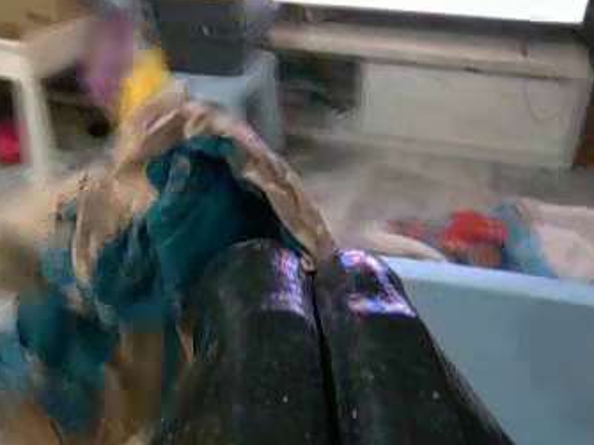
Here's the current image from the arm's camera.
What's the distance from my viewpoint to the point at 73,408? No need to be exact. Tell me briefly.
Depth: 13 cm.
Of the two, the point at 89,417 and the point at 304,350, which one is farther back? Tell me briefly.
Probably the point at 89,417.
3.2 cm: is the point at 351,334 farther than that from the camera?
Yep.
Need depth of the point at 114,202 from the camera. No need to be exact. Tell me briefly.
Depth: 12 cm.
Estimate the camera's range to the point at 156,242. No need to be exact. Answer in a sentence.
I'd say 11 cm.
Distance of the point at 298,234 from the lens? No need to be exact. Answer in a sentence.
I'd say 11 cm.
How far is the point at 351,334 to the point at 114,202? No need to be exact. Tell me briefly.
Around 7 cm.
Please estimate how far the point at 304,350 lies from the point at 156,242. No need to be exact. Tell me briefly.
Close to 4 cm.
